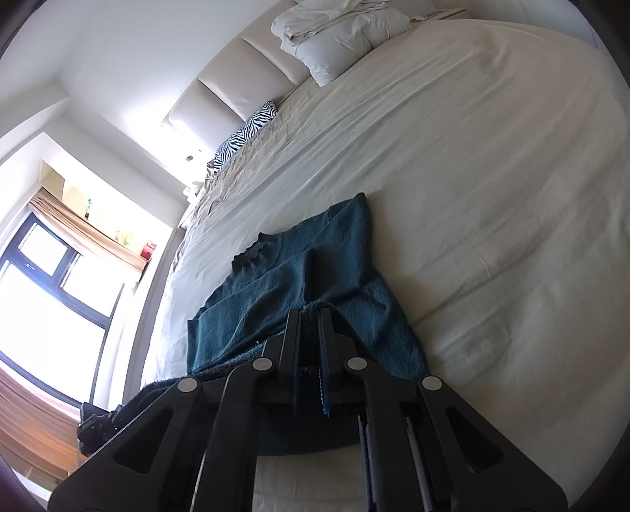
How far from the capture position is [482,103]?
273 millimetres

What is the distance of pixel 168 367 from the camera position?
555mm

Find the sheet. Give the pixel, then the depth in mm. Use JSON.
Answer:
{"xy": [492, 189], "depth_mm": 220}

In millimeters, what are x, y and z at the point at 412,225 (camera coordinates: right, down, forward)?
(127, -37, 285)

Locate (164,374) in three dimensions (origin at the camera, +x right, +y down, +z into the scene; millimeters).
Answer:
(-426, 347, 554)

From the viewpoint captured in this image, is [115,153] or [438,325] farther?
[115,153]

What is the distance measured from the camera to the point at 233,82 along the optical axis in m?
1.370

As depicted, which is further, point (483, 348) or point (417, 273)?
point (417, 273)

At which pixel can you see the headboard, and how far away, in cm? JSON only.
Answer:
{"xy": [236, 82], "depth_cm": 137.8}

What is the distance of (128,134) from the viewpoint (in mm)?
1625

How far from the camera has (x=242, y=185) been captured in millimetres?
941

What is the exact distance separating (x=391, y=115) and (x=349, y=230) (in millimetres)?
294

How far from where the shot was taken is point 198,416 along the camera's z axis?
0.058 meters

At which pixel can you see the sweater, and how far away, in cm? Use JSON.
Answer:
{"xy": [315, 283], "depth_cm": 33.8}

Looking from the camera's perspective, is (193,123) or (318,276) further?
(193,123)

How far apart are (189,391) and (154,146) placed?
2505 millimetres

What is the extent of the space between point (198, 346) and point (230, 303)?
5.52 inches

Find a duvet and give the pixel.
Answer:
[339,32]

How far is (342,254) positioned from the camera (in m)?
0.331

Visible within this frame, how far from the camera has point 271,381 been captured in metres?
0.074

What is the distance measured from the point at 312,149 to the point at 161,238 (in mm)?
2211
